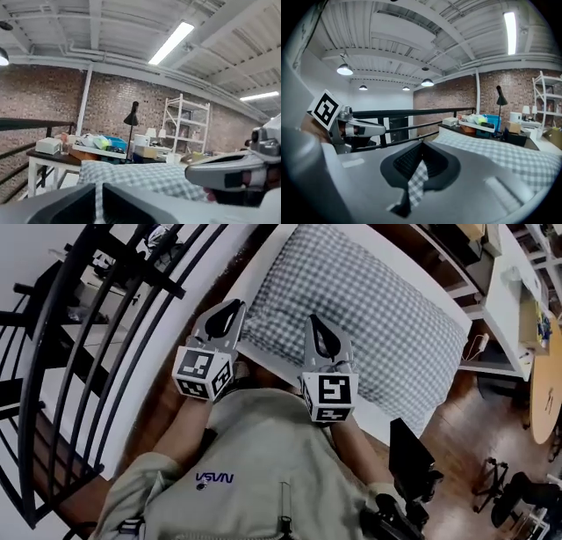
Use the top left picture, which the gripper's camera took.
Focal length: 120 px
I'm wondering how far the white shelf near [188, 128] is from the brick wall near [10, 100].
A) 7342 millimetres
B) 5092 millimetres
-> B) 5092 millimetres
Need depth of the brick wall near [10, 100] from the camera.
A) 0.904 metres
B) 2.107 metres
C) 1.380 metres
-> B) 2.107 metres
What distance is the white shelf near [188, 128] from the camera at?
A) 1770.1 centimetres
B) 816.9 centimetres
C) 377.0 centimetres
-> C) 377.0 centimetres
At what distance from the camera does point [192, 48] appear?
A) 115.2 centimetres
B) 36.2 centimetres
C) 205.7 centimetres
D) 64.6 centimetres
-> C) 205.7 centimetres
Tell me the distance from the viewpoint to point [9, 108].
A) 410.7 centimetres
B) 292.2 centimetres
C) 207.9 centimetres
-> C) 207.9 centimetres
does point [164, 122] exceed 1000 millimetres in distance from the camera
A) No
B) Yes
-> B) Yes
